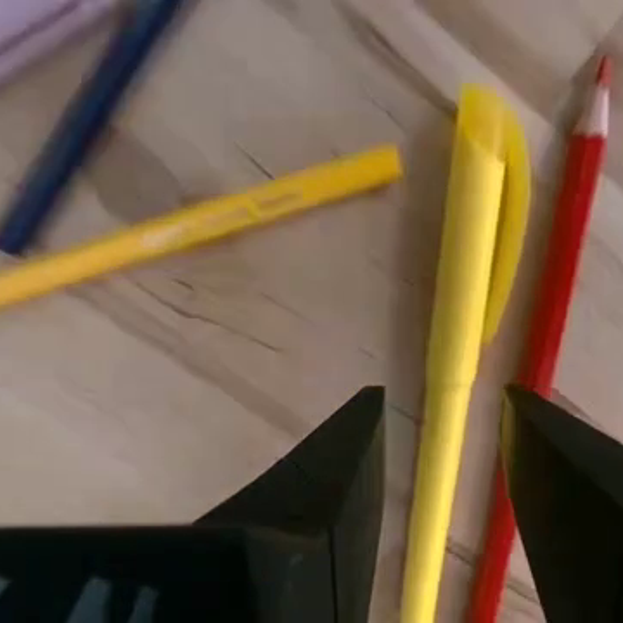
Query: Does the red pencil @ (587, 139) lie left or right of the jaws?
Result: Right
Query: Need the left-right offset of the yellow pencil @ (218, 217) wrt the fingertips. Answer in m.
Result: Left: 0.049m
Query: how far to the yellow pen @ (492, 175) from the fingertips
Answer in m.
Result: 0.047m
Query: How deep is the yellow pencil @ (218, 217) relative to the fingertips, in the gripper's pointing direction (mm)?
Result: 24mm
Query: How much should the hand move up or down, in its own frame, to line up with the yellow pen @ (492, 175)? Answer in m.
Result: Up: 0.042m
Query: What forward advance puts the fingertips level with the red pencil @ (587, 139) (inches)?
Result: 1.1in
